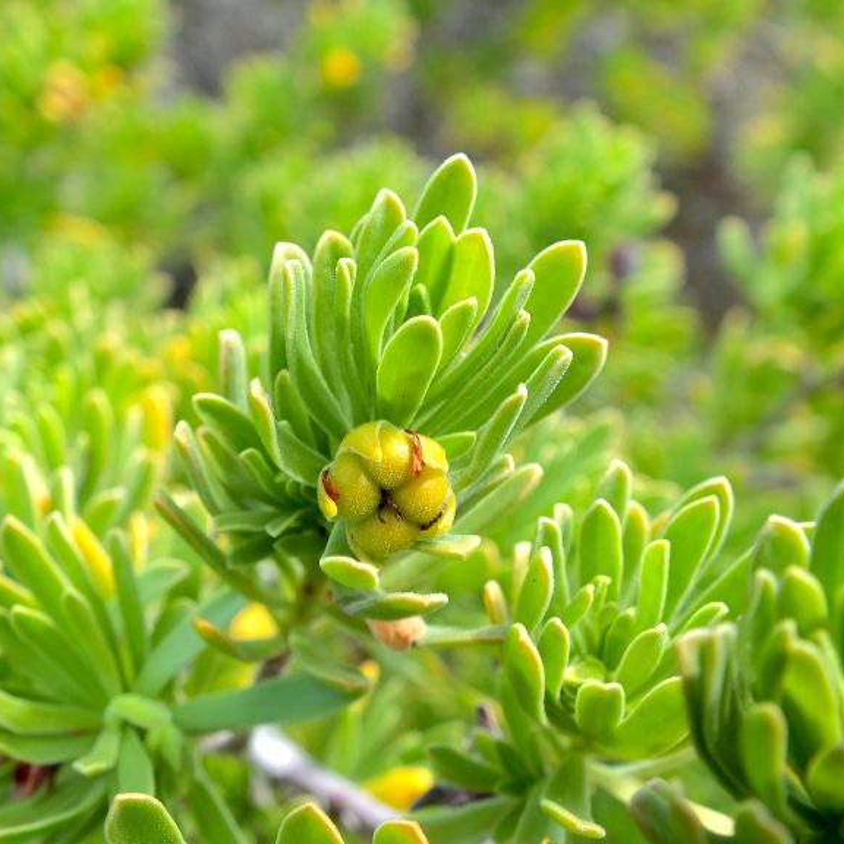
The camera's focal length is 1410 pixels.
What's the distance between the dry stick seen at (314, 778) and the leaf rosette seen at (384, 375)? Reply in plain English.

I'd say 59 mm.

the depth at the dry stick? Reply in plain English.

The dry stick sits about 143 mm away.

